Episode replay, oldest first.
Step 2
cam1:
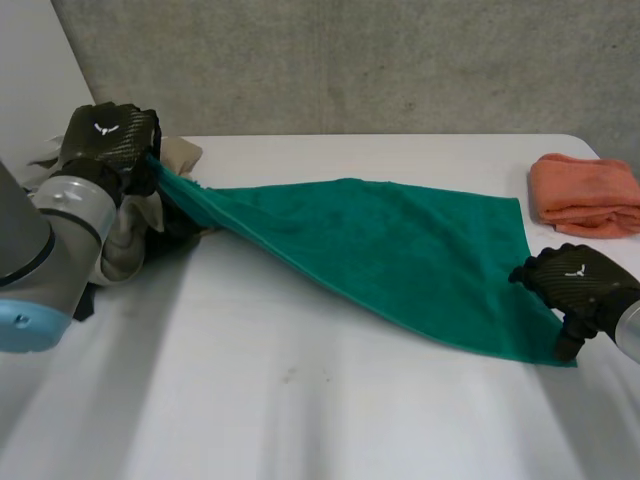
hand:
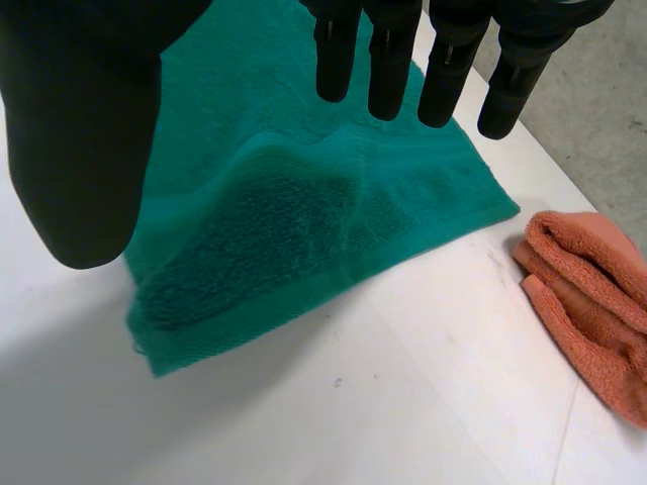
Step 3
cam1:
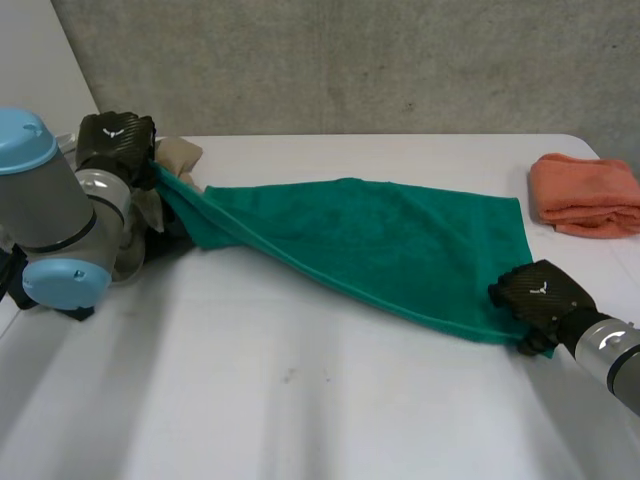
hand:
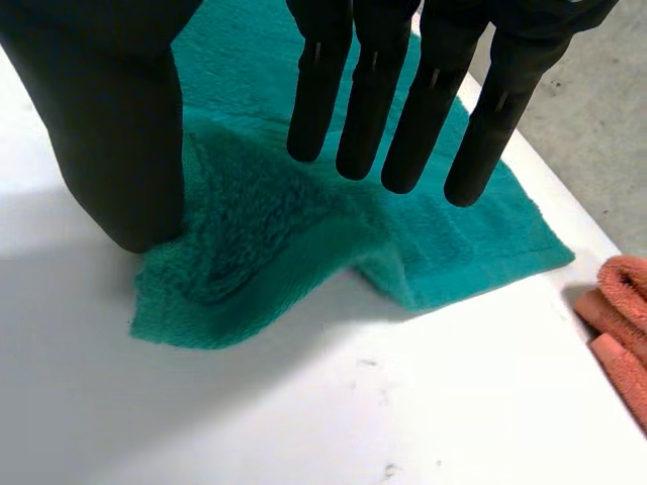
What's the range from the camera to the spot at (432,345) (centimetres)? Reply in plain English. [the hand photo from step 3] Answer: Relative to the camera, the spot at (432,345) sits at a depth of 17.2 cm.
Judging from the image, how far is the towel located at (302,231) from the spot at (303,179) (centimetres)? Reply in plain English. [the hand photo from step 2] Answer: The distance of the towel located at (302,231) from the spot at (303,179) is about 4.0 cm.
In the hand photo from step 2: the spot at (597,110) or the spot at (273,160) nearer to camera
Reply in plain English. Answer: Between the spot at (273,160) and the spot at (597,110), the nearer to the camera turns out to be the spot at (273,160).
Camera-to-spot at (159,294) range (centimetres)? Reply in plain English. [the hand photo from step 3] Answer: The range from the camera to the spot at (159,294) is 10.9 cm.
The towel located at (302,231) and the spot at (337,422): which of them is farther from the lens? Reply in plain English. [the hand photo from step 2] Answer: Checking the towel located at (302,231) against the spot at (337,422), the farther from the camera turns out to be the towel located at (302,231).
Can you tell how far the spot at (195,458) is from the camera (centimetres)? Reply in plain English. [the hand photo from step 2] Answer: The camera sees the spot at (195,458) at a depth of 14.5 cm.
